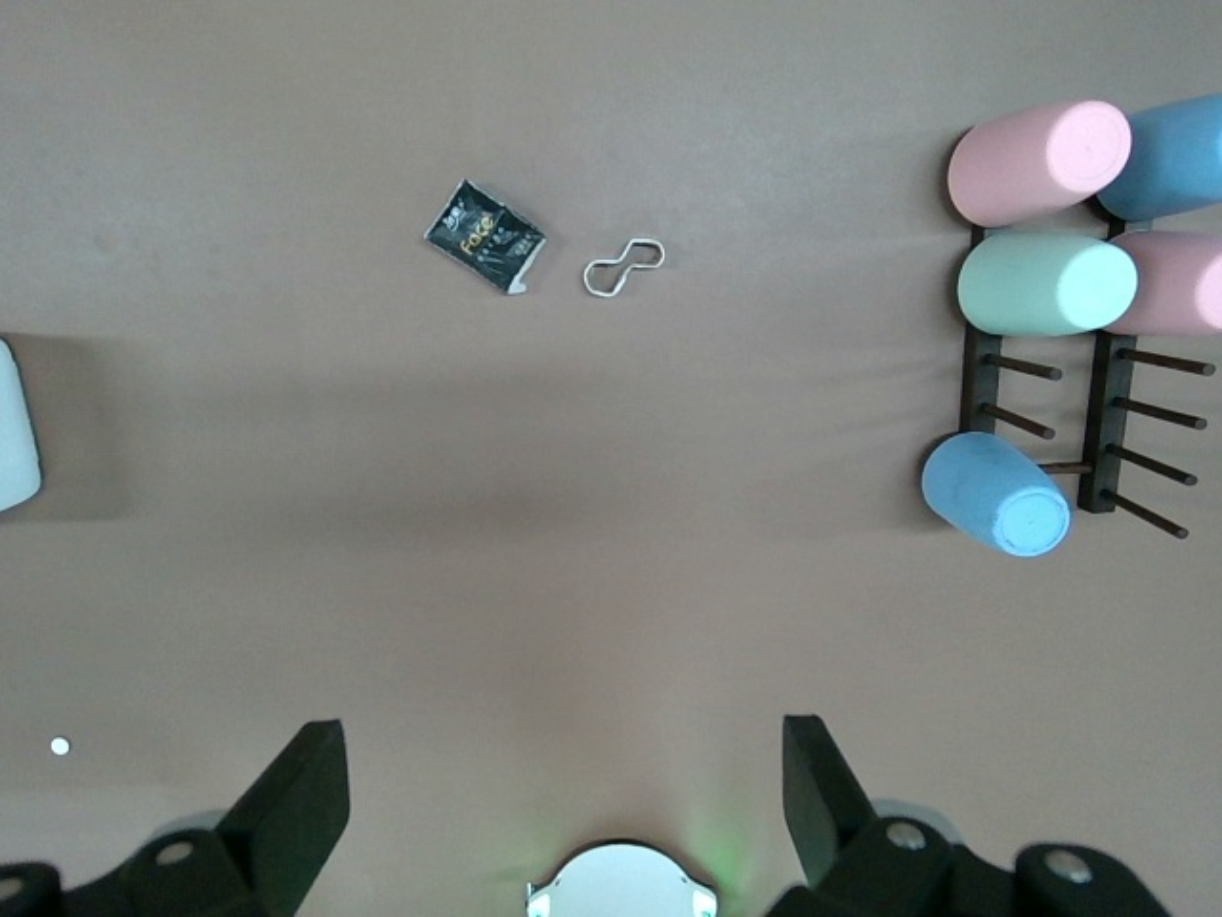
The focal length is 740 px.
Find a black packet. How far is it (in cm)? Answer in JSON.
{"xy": [478, 230], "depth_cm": 55.8}
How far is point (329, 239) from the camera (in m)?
0.582
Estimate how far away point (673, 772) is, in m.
0.708
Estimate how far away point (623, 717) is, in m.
0.692
